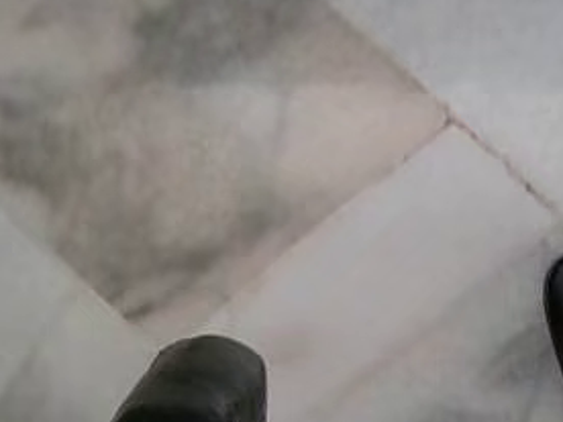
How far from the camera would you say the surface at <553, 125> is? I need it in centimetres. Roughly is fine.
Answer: 61cm
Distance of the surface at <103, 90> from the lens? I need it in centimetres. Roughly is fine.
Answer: 71cm
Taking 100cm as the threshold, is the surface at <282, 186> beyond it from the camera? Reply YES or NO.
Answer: NO
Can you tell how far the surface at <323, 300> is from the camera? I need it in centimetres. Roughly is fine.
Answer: 66cm
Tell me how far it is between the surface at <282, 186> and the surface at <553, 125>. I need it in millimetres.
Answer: 214mm
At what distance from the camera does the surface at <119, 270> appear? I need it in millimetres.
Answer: 714mm
